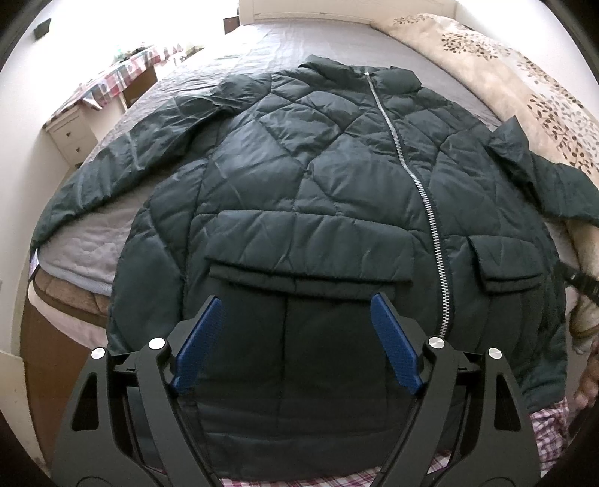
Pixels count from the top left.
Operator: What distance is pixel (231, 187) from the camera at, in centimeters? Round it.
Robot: The range from the camera to pixel (231, 187) is 18 cm.
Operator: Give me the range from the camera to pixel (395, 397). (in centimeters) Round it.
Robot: Measured from the camera, pixel (395, 397) is 13 cm away.
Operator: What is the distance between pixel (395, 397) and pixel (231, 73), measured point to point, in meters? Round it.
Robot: A string stretched from pixel (395, 397) to pixel (231, 73) would measure 0.64 m.
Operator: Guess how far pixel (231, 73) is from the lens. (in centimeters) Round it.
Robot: Pixel (231, 73) has a depth from the camera of 43 cm.
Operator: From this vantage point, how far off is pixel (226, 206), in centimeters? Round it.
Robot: Pixel (226, 206) lies at roughly 17 cm from the camera.
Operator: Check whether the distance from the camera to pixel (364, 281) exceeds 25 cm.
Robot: No
